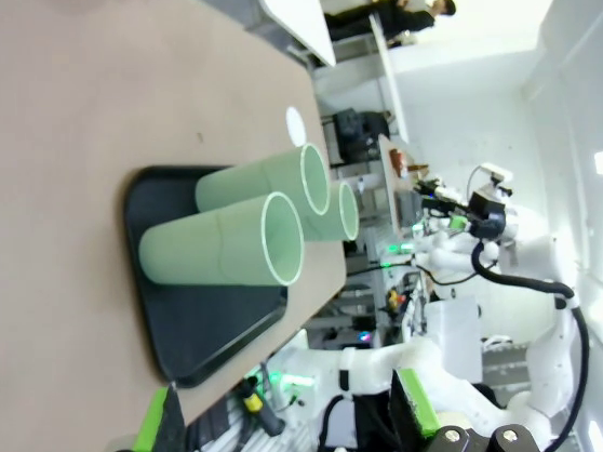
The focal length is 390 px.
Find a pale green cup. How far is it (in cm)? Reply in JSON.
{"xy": [245, 242], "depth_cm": 33.2}
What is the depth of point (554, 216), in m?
3.786
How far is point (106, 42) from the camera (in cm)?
38.9
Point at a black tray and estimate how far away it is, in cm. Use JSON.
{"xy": [200, 326], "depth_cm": 49.0}
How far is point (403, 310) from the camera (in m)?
2.257
